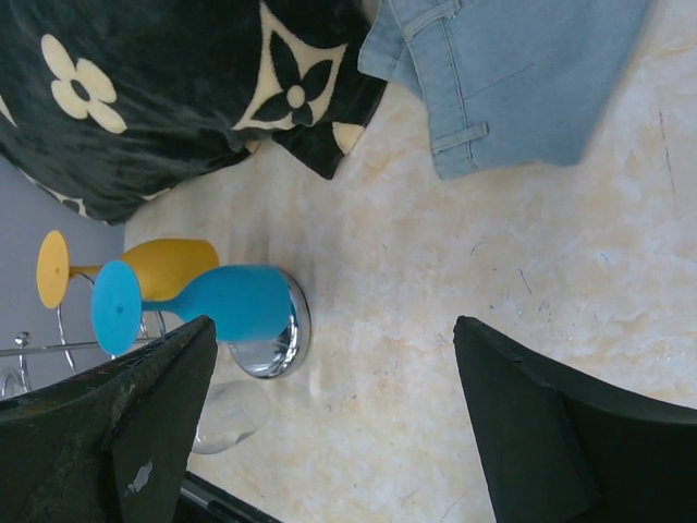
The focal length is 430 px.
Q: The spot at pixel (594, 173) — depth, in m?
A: About 0.354 m.
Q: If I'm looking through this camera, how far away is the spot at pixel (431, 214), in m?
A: Close to 0.440 m.
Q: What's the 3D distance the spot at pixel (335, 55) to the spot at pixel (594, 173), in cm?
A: They're about 27.7 cm apart.
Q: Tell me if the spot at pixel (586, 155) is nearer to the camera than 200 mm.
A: No.
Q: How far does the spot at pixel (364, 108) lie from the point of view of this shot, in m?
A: I'd estimate 0.482 m.
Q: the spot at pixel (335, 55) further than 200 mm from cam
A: Yes.
